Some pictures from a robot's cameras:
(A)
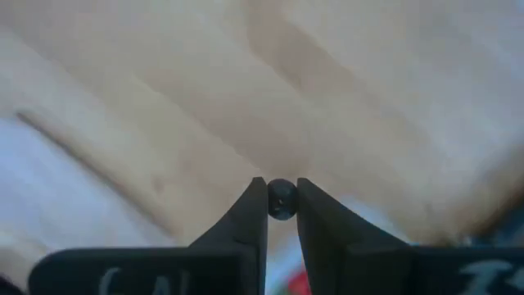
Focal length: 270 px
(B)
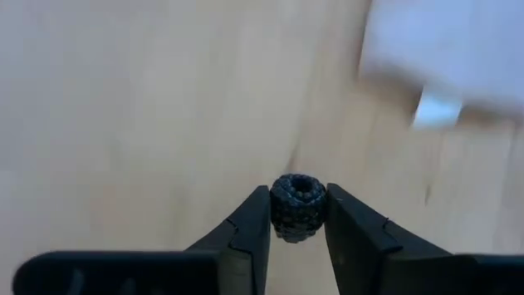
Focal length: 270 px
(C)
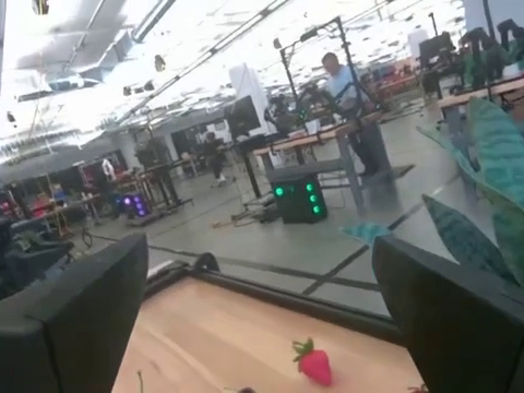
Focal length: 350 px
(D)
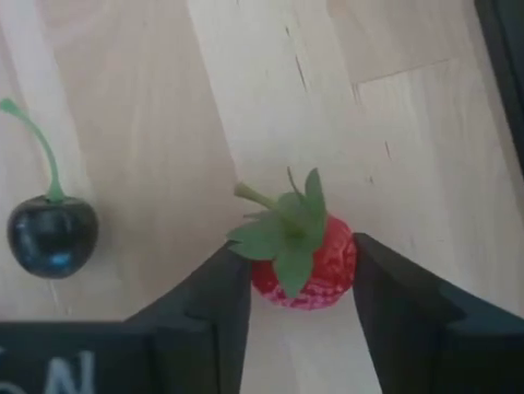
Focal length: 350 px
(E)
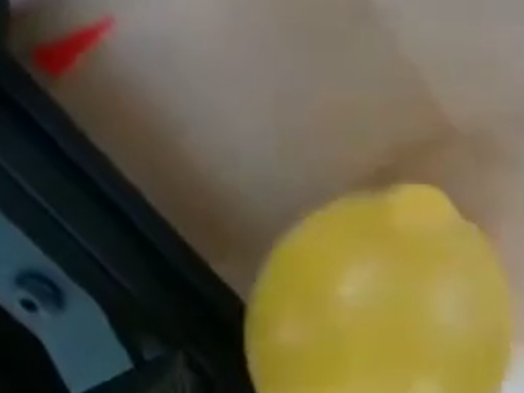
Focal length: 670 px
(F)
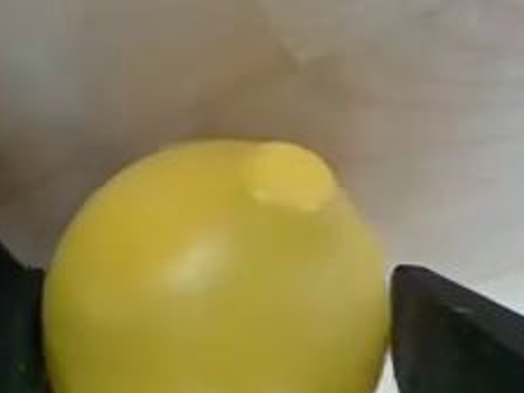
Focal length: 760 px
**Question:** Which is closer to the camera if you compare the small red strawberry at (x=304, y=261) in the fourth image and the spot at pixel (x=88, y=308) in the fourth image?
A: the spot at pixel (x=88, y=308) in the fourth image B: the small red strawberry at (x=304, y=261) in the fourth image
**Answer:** B

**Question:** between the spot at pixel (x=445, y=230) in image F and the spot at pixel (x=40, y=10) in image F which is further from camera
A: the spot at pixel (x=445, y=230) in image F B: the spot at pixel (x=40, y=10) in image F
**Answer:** A

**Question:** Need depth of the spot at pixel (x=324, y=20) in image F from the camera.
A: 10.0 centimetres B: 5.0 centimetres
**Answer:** A

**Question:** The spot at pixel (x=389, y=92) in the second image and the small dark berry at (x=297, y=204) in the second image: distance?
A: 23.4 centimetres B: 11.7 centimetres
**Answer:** B

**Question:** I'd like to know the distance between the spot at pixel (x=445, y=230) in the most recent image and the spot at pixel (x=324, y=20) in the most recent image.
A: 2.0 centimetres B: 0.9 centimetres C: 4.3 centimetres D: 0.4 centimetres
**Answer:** C

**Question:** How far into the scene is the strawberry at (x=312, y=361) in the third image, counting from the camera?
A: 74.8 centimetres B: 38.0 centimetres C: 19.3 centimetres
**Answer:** B

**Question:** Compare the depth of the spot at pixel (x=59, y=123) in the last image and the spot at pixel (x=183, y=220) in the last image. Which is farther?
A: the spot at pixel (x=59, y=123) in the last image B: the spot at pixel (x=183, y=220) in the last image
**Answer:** A

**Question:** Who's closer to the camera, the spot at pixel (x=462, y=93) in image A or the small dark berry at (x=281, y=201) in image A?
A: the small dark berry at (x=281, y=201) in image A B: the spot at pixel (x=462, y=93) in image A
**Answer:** A

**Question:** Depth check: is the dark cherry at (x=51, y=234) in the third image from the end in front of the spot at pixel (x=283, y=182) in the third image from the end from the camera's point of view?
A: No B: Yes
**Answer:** B

